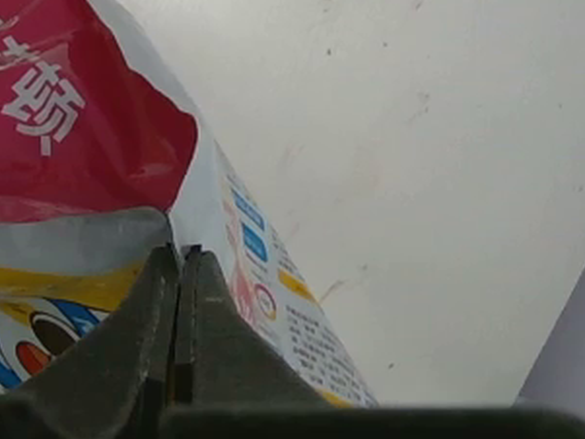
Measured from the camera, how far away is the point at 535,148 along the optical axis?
2.333ft

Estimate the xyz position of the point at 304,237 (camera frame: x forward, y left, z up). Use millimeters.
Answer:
(585, -8, -14)

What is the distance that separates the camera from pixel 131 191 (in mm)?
163

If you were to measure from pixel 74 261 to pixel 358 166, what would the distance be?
42.9cm

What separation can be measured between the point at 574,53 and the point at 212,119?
1.200ft

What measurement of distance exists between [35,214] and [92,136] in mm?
22

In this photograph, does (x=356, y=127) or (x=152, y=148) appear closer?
(x=152, y=148)

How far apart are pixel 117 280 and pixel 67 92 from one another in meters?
0.05

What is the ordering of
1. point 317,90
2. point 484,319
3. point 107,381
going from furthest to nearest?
point 484,319 > point 317,90 > point 107,381

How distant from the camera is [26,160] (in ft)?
0.58

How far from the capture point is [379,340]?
69.2cm

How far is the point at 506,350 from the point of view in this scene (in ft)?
2.69

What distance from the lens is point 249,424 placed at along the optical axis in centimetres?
3.4

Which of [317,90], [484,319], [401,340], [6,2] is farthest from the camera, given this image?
[484,319]

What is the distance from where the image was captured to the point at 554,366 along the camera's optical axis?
893mm

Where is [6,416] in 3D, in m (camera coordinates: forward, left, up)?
(0.036, 0.014, -0.010)

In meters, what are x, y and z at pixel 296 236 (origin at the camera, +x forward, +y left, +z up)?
(0.580, -0.002, -0.012)

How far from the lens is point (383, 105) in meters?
0.58

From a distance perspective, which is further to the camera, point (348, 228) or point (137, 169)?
point (348, 228)

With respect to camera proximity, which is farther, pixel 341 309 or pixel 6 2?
pixel 341 309

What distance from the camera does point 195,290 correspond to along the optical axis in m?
0.12

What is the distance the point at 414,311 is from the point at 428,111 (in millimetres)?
193

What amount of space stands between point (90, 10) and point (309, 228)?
15.47 inches
